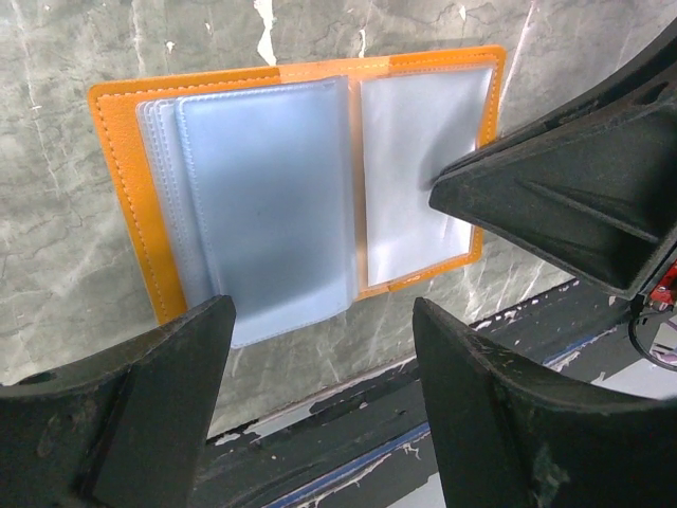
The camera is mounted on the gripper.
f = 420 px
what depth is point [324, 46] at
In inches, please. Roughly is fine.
I'd estimate 6 in.
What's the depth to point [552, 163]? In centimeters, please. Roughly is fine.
Roughly 14 cm from the viewpoint.
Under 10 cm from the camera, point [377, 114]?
No.
